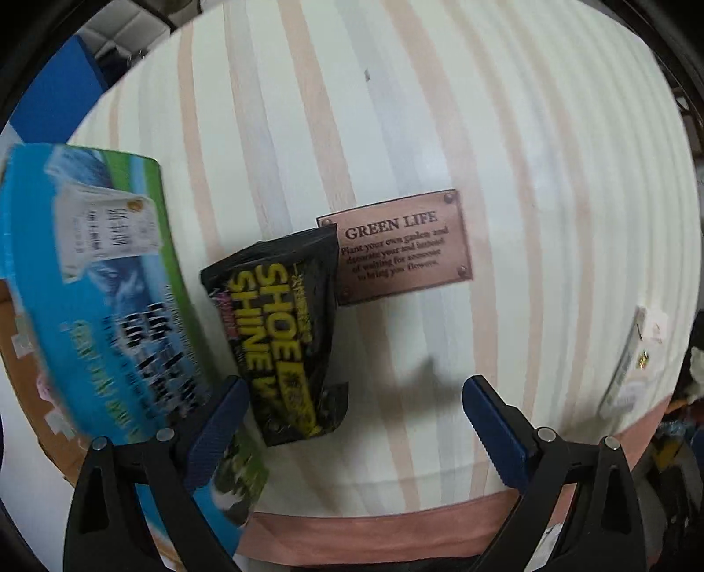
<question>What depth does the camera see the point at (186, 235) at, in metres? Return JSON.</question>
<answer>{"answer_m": 0.116}</answer>
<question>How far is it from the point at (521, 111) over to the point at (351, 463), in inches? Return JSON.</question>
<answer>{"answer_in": 8.6}</answer>
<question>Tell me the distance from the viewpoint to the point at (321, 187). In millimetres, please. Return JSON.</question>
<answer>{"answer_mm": 106}</answer>
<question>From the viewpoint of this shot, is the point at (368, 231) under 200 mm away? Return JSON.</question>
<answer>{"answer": true}</answer>
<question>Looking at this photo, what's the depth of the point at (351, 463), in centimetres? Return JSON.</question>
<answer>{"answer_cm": 15.0}</answer>
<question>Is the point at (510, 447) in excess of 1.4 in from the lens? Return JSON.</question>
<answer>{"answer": true}</answer>
